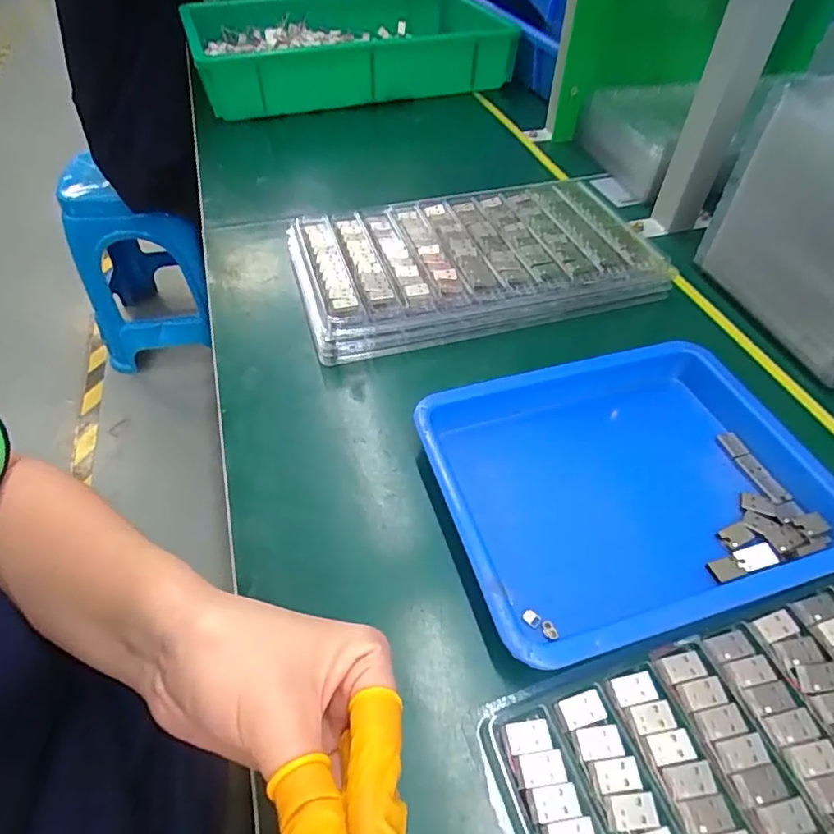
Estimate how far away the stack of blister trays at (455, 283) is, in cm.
45.8
